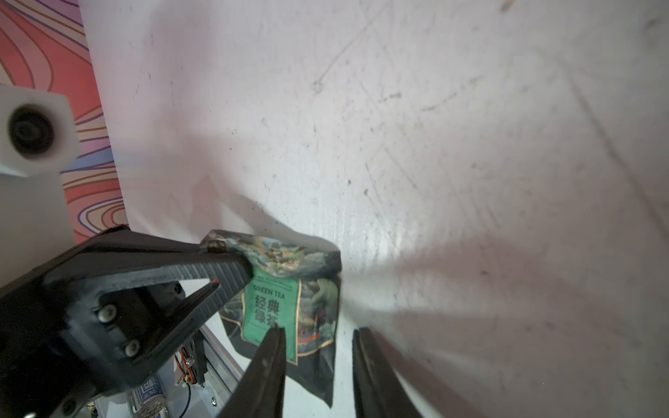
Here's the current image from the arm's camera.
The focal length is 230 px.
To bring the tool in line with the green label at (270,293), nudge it left.
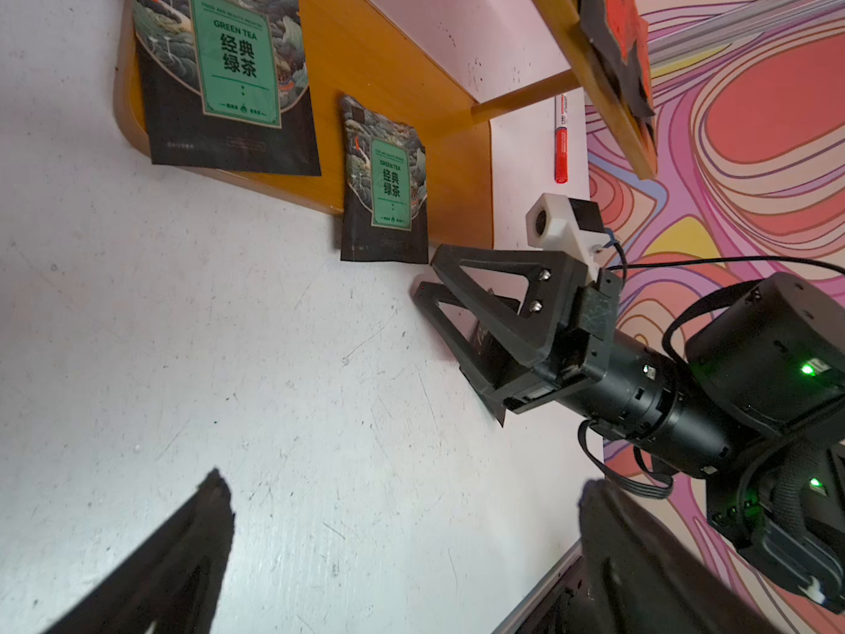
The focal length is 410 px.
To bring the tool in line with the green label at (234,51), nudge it left.
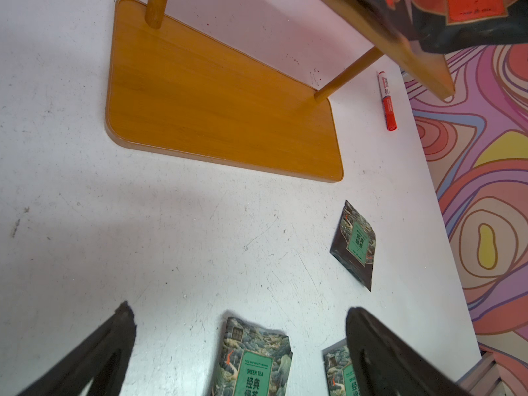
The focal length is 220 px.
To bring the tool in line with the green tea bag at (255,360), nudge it right.
